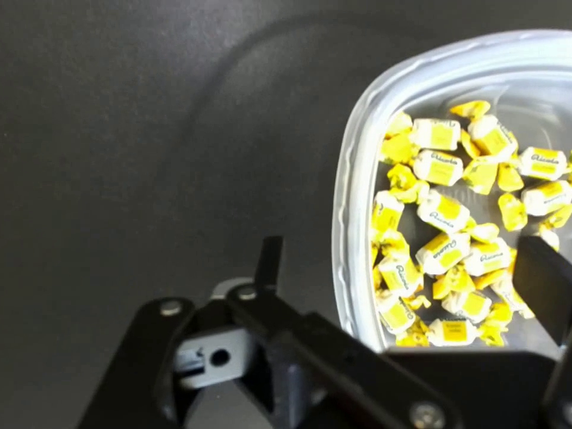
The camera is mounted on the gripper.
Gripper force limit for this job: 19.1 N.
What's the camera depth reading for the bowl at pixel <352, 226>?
17.4 centimeters
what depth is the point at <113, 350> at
22.1 centimeters
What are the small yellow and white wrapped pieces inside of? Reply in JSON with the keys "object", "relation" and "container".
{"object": "yellow and white wrapped pieces", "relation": "in", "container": "clear plastic container"}
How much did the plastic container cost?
Can't tell from the photo.
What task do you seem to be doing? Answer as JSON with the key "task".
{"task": "apparently picking up wrapped candies from a clear plastic container"}
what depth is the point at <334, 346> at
8.8 centimeters
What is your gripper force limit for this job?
19.1 N
